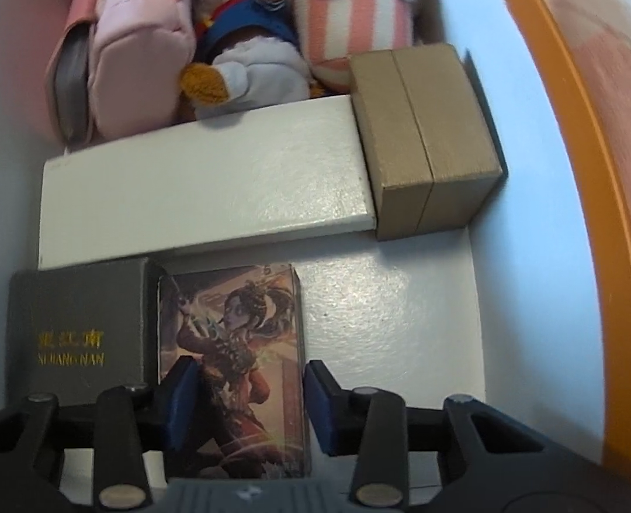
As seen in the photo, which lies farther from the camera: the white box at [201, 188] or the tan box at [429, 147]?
The white box.
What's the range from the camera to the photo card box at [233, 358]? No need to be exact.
About 163 mm.
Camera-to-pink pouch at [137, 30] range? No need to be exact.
About 139 mm.
